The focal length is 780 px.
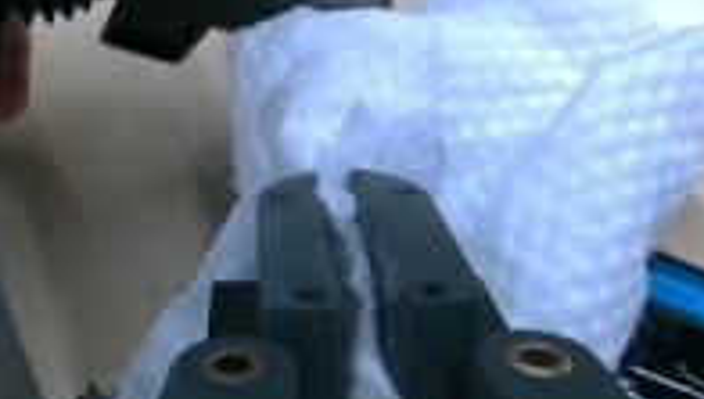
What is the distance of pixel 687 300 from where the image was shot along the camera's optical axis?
0.100m

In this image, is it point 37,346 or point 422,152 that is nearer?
point 422,152

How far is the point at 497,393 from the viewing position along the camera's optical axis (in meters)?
0.067

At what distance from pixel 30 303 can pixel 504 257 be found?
0.110 metres

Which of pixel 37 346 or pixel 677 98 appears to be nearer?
pixel 677 98

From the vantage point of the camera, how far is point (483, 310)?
0.077m

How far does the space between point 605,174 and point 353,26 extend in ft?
0.123

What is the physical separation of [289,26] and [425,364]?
59 millimetres

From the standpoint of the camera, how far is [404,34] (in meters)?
0.105

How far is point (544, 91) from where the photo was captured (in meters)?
0.103

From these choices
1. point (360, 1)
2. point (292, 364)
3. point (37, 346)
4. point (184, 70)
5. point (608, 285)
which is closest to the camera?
point (292, 364)

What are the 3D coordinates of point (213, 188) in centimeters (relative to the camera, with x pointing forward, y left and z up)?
(17.1, 3.1, 0.2)

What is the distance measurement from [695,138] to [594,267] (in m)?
0.023

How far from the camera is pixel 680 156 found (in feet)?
0.321

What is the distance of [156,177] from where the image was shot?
0.175 m

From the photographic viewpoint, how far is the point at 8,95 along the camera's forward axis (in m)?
0.141

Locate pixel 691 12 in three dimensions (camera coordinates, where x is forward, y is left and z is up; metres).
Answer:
(0.105, -0.043, 0.024)

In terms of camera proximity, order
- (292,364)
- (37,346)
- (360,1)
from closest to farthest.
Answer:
(292,364) → (360,1) → (37,346)

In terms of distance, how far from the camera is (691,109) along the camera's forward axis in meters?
0.098

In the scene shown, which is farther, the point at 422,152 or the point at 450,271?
the point at 422,152

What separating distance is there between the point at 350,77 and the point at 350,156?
0.010 metres

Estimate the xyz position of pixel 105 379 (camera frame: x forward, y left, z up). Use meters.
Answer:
(0.147, 0.048, -0.035)
